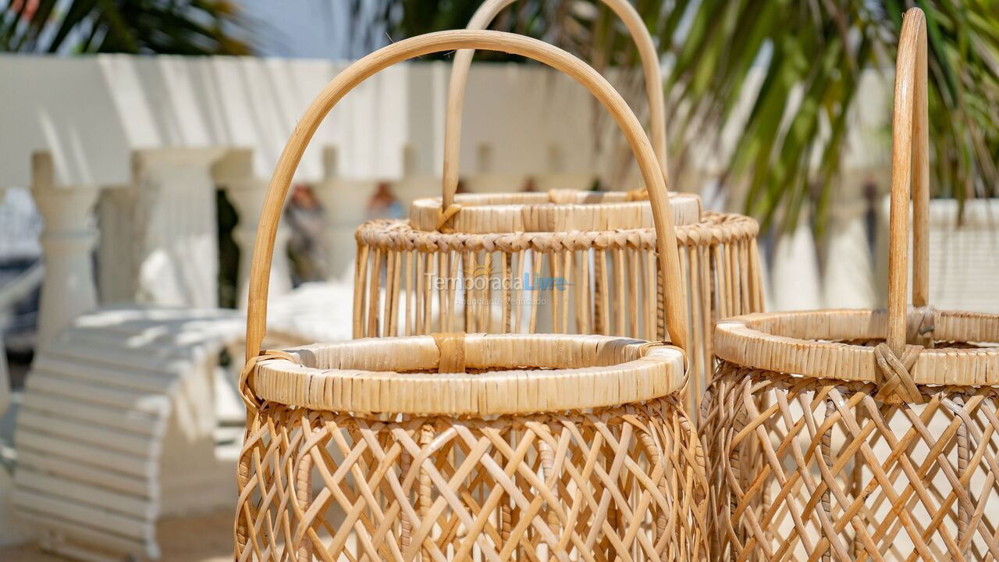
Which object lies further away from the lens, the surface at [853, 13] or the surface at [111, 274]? the surface at [111, 274]
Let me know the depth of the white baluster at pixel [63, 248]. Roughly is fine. 389 centimeters
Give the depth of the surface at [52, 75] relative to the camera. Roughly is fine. 364 centimeters
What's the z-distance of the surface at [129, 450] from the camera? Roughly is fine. 350 centimeters
